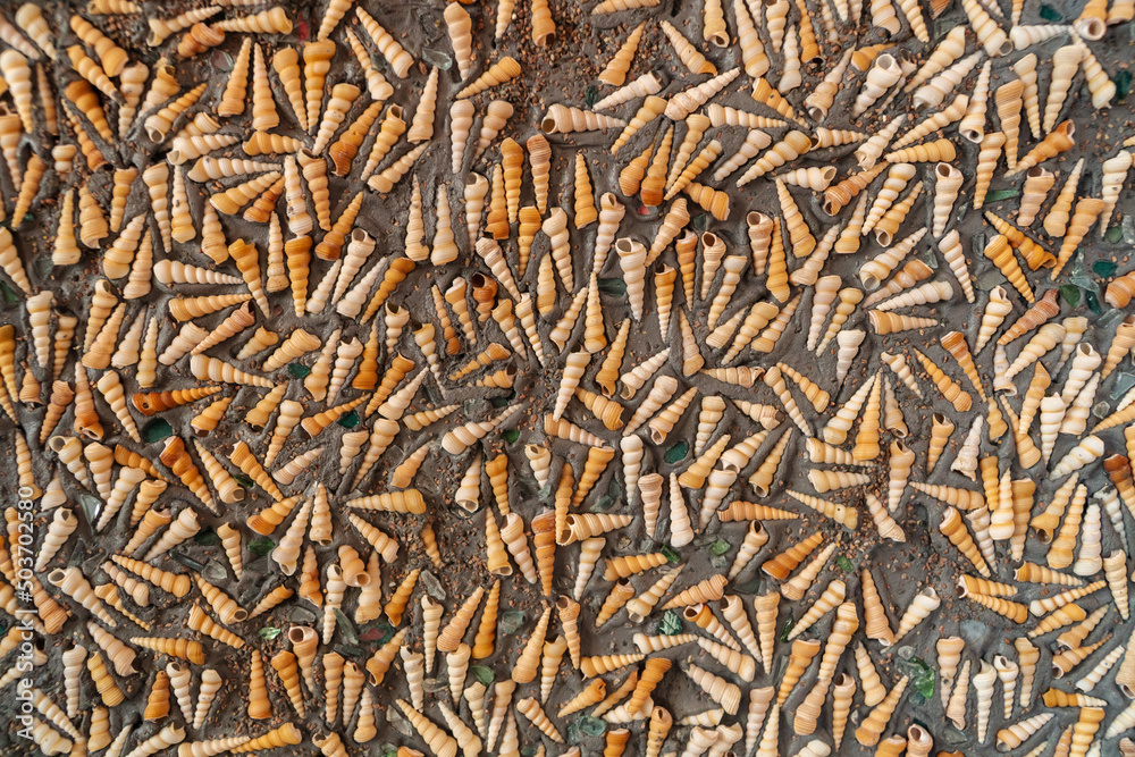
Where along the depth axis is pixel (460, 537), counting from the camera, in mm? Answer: 500
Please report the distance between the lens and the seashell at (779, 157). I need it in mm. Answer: 470
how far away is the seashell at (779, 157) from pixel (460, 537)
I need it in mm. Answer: 271
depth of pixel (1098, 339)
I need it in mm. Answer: 488
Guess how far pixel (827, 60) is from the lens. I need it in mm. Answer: 472
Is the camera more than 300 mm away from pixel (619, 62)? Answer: Yes
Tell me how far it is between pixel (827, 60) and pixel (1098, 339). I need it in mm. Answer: 213
